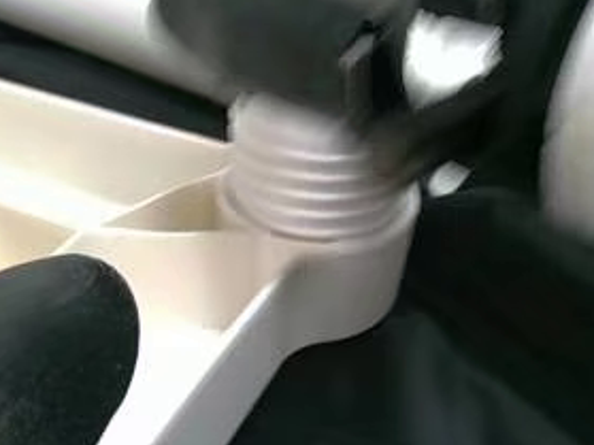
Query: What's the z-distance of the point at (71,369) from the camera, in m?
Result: 0.079m
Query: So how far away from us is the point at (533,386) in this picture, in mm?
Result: 205mm
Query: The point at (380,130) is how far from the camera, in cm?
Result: 16.9cm
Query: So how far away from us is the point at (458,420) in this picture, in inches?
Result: 7.6in
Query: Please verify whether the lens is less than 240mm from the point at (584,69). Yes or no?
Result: Yes
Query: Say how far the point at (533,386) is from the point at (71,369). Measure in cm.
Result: 15.1cm
